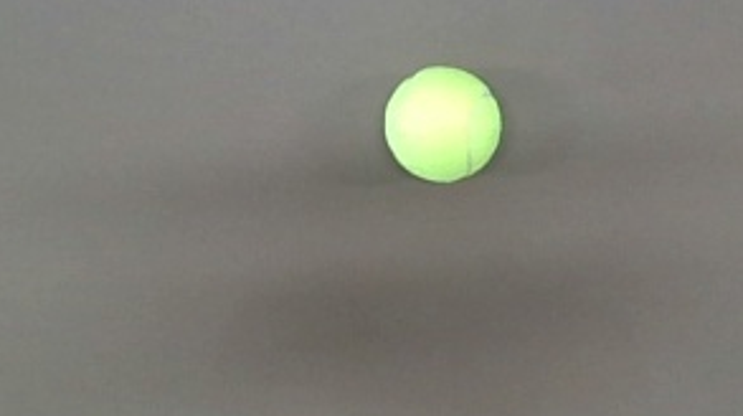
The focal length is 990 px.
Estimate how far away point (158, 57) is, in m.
0.584
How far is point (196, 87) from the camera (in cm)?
58.8
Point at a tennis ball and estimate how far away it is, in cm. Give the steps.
Pixel: (445, 125)
Endpoints: (386, 124), (500, 124)
Apparent size = 500 - 386 = 114 px
True size ≈ 6.4 cm
Depth = focal length × true size / apparent size = 990 × 6.4 / 114 = 55.6 cm
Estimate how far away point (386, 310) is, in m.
0.618
